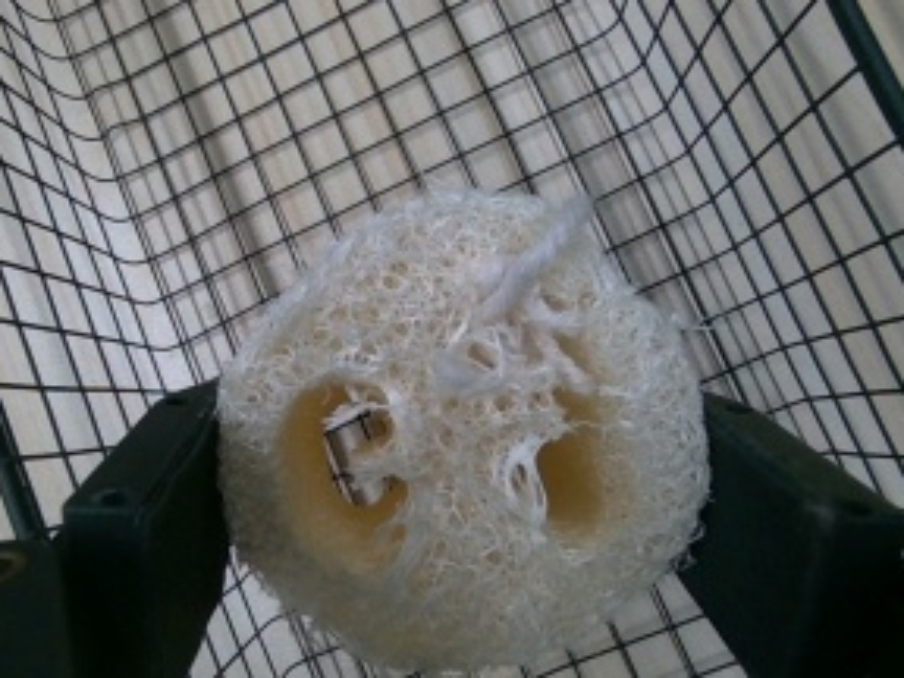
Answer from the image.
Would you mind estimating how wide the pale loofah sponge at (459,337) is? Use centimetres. 5.5
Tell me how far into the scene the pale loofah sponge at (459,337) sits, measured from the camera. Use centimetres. 7.1
